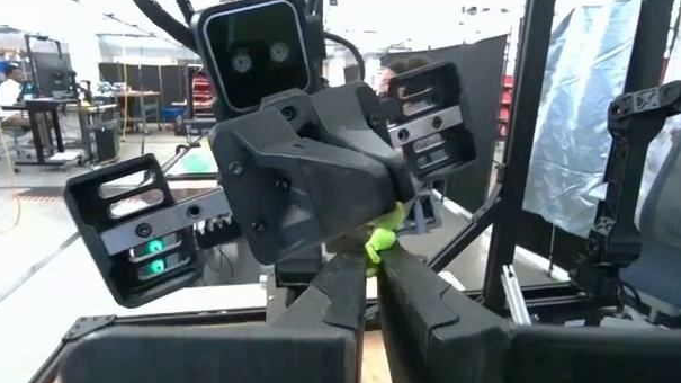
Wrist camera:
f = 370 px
Camera distance of pixel (x=79, y=269)? Answer: 2.51 m.
Estimate the camera's range to pixel (x=548, y=178). Answer: 2.45 m.
Which one is less deep in the scene, pixel (x=565, y=137) or pixel (x=350, y=139)? Answer: Pixel (x=350, y=139).
